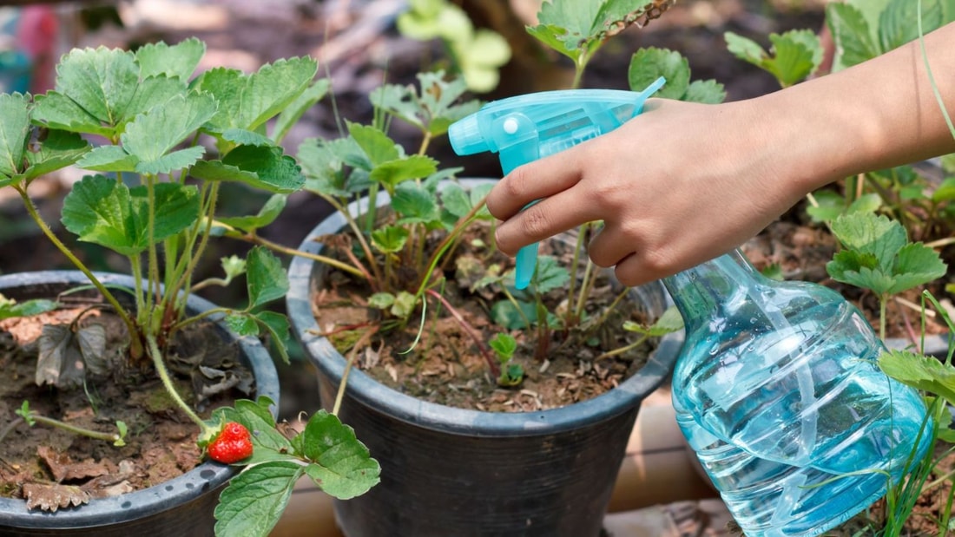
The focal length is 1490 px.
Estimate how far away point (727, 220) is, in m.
0.723
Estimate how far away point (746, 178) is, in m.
0.719
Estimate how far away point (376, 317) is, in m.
0.932
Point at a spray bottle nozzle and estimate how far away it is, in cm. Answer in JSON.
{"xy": [543, 132], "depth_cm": 77.0}
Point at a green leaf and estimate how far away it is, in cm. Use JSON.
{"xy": [127, 212], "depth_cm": 81.0}
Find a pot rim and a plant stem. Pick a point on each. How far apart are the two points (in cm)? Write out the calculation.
Pot rim: at (449, 413), depth: about 82.5 cm
Plant stem: at (88, 272), depth: about 80.9 cm
Offset in the image plane: about 21.0 cm
Depth offset = 82.5 - 80.9 = 1.6 cm
Distance = sqrt(offset in the image plane^2 + depth offset^2) = sqrt(21.0^2 + 1.6^2) = 21.1 cm
